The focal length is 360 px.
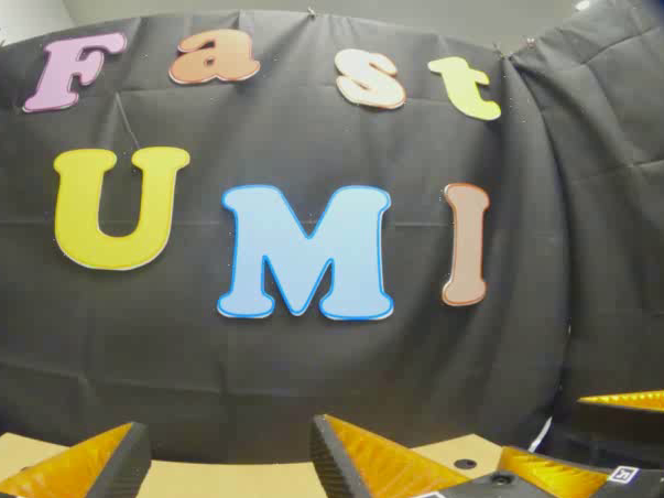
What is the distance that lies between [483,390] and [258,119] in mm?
839

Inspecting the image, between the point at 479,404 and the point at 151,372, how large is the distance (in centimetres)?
74.2

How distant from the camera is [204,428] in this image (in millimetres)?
556

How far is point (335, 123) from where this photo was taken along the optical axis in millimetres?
687

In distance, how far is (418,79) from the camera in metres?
0.719

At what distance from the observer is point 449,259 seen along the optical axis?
70.1cm

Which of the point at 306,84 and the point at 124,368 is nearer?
the point at 124,368

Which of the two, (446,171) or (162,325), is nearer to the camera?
(162,325)

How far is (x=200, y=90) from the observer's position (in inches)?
24.48

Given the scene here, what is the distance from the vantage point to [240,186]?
0.616m

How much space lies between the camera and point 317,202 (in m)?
0.656

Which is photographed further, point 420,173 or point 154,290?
point 420,173

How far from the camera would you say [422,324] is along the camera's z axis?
2.260 ft

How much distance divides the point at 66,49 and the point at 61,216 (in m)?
0.502

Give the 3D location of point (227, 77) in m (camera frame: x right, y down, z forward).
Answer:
(-0.188, -0.409, 0.633)

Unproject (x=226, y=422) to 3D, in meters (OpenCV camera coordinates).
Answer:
(-0.178, 0.372, 0.569)

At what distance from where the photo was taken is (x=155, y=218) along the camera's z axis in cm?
57.3

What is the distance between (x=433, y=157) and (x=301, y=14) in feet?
1.607

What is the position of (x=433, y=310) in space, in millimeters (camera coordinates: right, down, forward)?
(214, 135, 699)

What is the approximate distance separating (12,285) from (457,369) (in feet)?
3.128

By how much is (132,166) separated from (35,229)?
244mm
